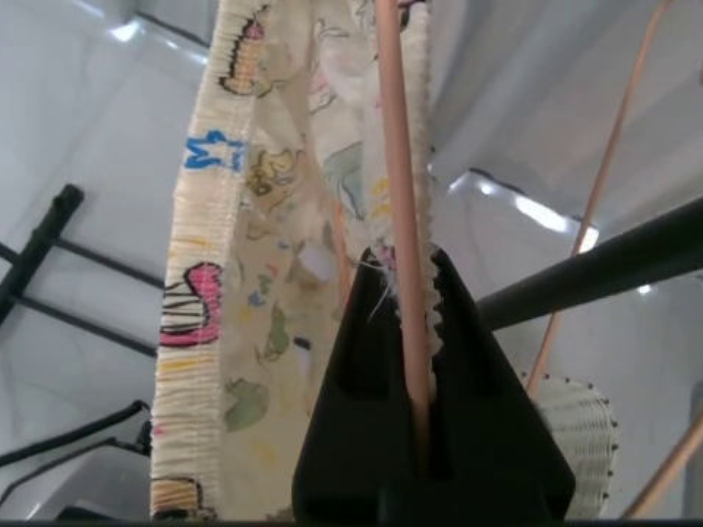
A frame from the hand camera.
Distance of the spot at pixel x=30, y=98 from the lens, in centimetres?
116.7 centimetres from the camera.
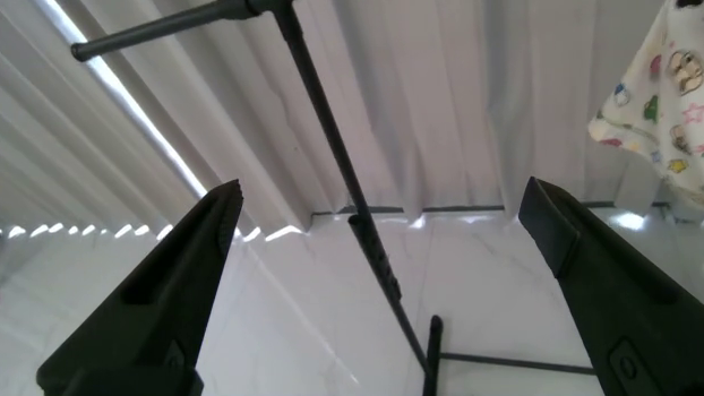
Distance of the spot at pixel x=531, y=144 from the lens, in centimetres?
128.7 centimetres from the camera.
